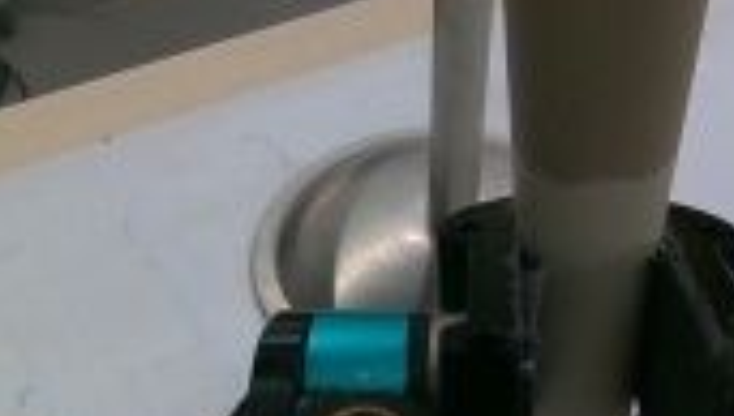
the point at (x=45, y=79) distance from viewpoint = 155 centimeters
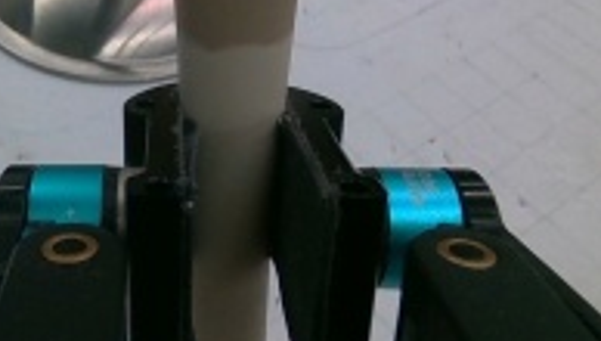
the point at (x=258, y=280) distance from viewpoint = 10 centimeters
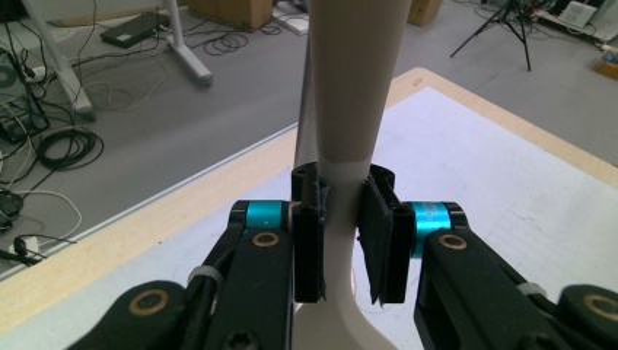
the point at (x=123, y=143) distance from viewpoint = 135 centimeters
